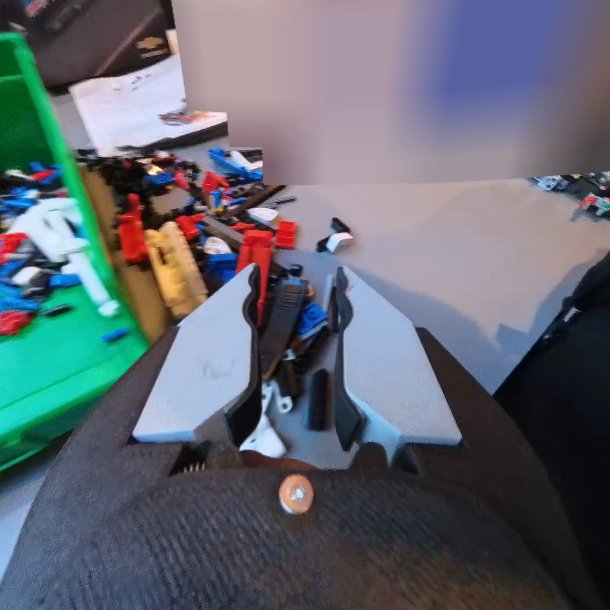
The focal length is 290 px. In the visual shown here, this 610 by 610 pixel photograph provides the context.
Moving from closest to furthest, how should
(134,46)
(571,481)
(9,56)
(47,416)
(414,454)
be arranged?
(414,454)
(47,416)
(571,481)
(9,56)
(134,46)

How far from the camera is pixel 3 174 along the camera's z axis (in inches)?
10.26

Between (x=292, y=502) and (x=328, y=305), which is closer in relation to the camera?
(x=292, y=502)

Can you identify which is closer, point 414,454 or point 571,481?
point 414,454

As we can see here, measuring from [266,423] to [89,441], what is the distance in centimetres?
12.1

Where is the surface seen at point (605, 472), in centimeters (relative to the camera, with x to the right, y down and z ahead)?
(16.9, 9.3, 16.8)

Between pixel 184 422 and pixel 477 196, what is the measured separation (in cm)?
37.0

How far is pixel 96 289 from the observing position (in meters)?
0.205

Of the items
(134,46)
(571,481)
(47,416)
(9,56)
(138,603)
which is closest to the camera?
(138,603)

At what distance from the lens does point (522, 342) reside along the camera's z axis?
227mm

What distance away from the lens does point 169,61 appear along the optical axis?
39.6 centimetres

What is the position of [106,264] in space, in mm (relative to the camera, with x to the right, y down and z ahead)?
(-78, -16, 110)

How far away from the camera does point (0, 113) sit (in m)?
0.235

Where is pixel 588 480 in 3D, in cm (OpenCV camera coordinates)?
(16.4, 10.1, 17.3)

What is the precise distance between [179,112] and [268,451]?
1.276 ft

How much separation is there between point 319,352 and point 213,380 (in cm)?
13.7

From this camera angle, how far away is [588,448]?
0.177 m

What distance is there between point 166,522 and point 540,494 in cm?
6.7

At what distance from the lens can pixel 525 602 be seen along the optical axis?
0.041 m

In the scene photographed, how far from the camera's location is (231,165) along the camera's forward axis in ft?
0.951

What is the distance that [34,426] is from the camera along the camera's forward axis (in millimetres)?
127

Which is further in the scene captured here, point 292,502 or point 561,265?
point 561,265

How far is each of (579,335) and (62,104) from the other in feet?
1.952
